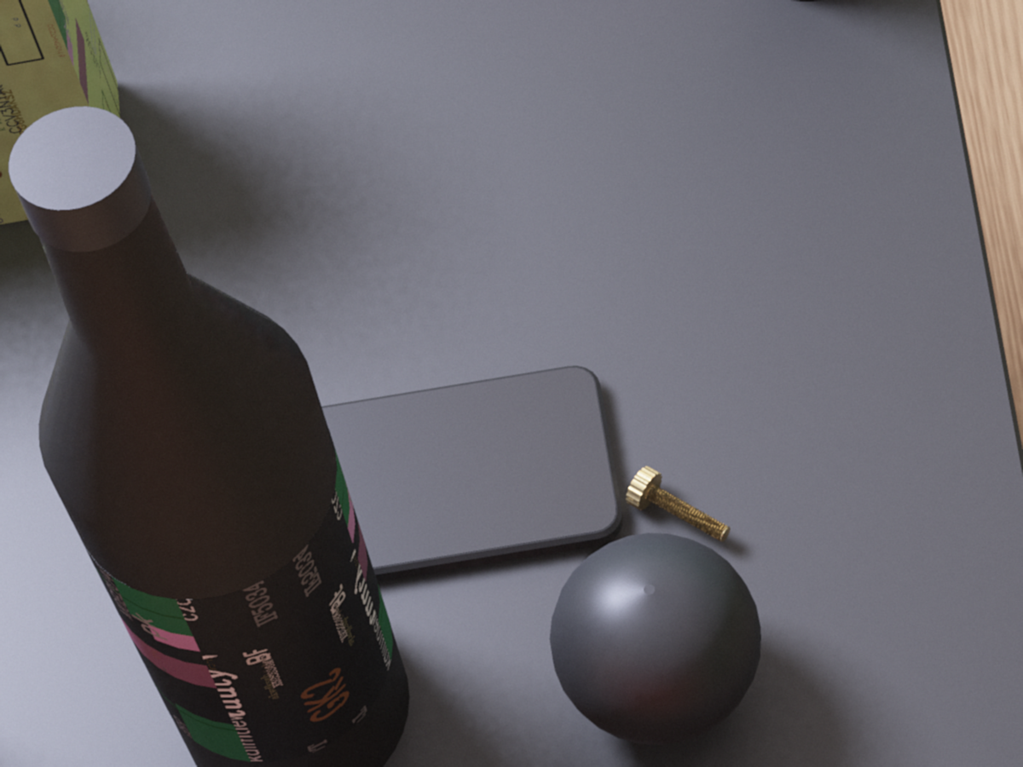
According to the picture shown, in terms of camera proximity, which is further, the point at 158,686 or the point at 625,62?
the point at 625,62

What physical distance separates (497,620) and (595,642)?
7.9 cm

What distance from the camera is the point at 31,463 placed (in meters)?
0.92

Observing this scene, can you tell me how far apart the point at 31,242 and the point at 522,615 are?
0.812 feet

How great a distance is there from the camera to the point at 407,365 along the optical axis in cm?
92.6

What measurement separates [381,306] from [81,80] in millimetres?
133

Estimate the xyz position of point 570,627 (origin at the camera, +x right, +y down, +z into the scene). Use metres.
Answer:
(0.018, 0.075, 0.804)

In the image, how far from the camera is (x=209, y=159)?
985 mm

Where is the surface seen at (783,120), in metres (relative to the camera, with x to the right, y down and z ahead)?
(0.101, -0.098, 0.967)

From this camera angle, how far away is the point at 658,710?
0.80 m

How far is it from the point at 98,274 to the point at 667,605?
243 mm

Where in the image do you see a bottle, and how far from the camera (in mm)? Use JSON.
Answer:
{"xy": [203, 477], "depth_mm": 674}

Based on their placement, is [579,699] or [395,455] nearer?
[579,699]

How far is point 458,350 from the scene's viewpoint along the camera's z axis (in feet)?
3.04

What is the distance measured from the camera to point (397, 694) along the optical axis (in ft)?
2.74

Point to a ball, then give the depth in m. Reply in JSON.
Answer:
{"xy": [655, 638], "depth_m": 0.789}

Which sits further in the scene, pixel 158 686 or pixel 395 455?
pixel 395 455

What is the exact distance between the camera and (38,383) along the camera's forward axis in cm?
93.9

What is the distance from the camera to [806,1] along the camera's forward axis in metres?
0.99
